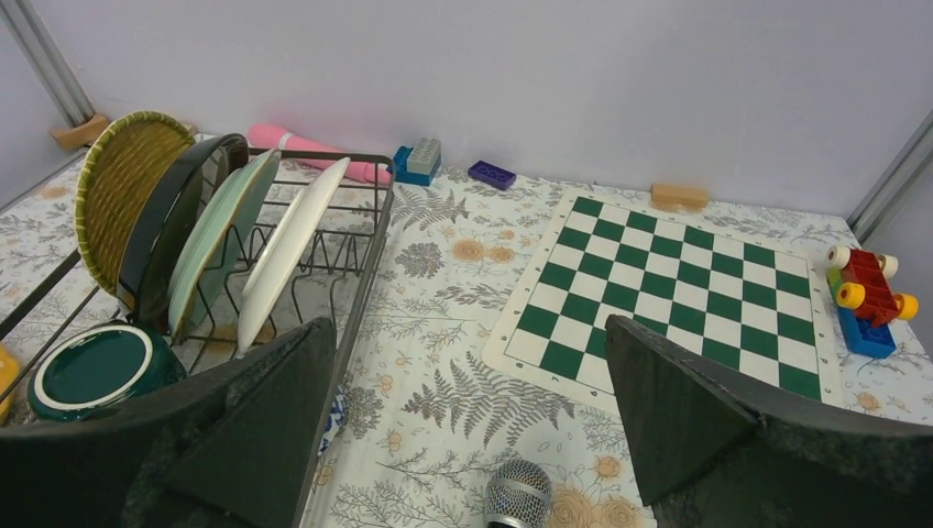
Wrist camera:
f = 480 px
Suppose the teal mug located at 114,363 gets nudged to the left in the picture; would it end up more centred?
no

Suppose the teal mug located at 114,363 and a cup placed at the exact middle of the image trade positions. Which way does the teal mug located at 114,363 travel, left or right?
right

